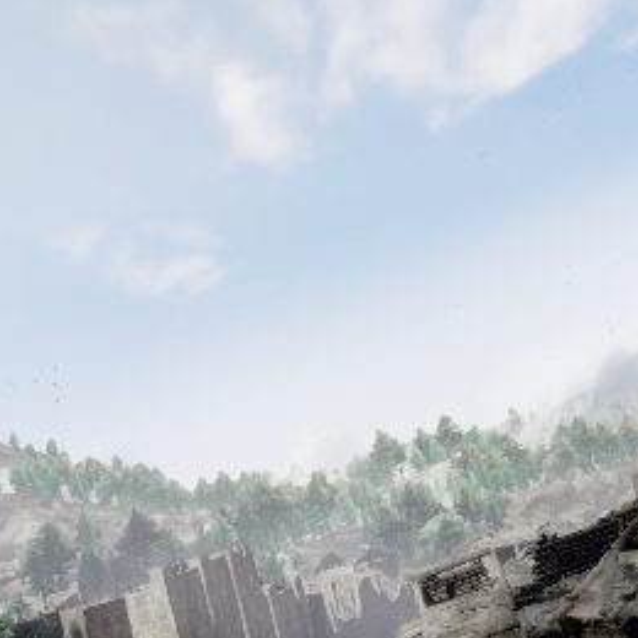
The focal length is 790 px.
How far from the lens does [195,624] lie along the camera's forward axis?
59.3 m

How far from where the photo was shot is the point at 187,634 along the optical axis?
189ft

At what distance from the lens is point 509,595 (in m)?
38.3

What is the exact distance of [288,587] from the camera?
7339 cm

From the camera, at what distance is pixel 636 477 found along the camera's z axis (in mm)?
64535

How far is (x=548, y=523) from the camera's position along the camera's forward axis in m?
74.8

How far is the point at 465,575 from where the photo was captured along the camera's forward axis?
43.8 m
